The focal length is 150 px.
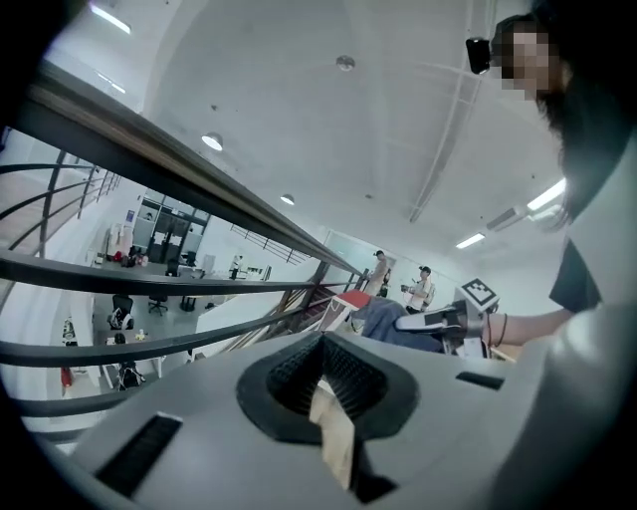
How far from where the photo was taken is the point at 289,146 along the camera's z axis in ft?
12.824

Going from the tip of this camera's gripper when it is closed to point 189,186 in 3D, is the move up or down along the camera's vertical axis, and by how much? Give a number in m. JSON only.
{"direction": "up", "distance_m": 0.176}

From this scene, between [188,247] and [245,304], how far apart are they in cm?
696.2

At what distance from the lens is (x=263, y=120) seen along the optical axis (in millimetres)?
3040

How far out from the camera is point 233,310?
2.390 meters

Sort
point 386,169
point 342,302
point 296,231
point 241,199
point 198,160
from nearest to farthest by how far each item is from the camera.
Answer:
point 198,160 < point 241,199 < point 296,231 < point 342,302 < point 386,169

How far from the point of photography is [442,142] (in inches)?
76.82

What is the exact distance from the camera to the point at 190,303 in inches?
171.99

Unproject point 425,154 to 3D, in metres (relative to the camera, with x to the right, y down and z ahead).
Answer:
(2.219, -2.188, 2.526)

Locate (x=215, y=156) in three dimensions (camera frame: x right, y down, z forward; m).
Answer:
(-4.504, -4.136, 4.822)

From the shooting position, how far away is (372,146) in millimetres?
3020

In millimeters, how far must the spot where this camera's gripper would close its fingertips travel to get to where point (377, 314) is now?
170

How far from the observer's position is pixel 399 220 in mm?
5117

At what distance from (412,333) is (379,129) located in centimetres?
376.2

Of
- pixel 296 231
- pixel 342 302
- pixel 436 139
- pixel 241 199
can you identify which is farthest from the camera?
pixel 436 139

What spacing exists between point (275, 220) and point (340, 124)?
370.9 centimetres

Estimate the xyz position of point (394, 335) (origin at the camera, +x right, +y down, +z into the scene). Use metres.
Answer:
(0.118, 0.132, 0.218)

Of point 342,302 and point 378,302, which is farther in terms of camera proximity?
point 342,302

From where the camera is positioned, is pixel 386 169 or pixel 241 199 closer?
pixel 241 199

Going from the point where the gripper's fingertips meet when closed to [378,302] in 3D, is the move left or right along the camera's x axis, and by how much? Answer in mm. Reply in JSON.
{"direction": "right", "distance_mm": 98}

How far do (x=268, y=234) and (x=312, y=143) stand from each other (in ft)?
14.279

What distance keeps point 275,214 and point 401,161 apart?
396.5 centimetres

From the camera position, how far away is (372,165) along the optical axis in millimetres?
3572

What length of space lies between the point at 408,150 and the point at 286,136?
10.624 ft

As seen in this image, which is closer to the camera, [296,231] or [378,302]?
[378,302]

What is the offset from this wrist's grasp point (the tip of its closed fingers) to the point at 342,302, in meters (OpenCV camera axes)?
(0.125, 0.263, 0.874)

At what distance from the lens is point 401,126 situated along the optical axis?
2.194 m
